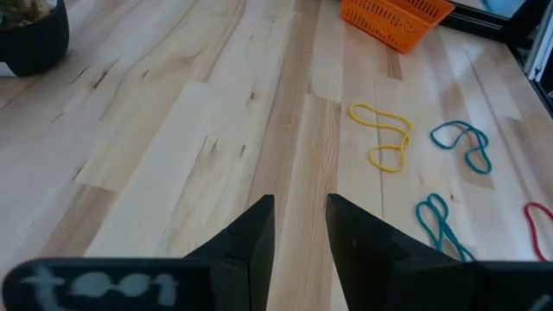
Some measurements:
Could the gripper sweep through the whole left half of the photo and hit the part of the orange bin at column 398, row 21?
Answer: no
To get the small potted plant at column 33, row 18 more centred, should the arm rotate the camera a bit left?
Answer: yes
